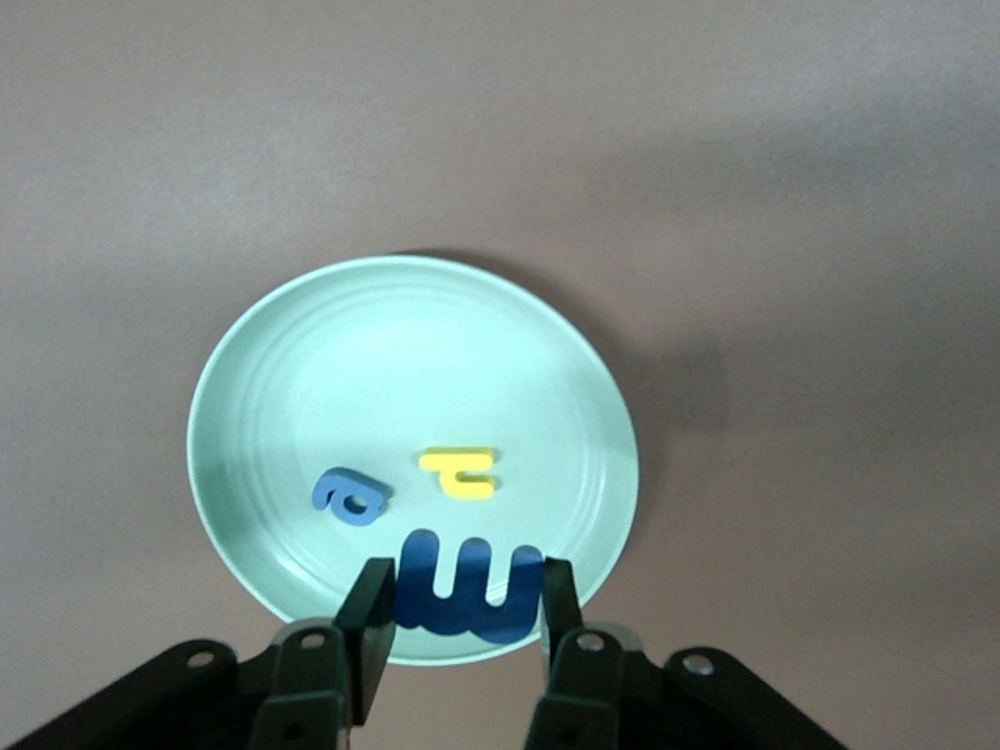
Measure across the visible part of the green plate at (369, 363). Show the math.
Real span: about 19.2 cm
Opposite edges: (188, 447), (628, 420)
Apparent span = sqrt((628 - 188)^2 + (447 - 420)^2) = 441 px
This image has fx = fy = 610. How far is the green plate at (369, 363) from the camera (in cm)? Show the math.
Depth = focal length * real span / apparent span = 610 * 19.2 / 441 = 26.6 cm
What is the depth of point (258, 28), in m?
0.24
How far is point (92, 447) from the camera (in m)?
0.30
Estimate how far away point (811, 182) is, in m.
0.25
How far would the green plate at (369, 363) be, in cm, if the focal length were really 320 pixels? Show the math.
Depth = focal length * real span / apparent span = 320 * 19.2 / 441 = 13.9 cm
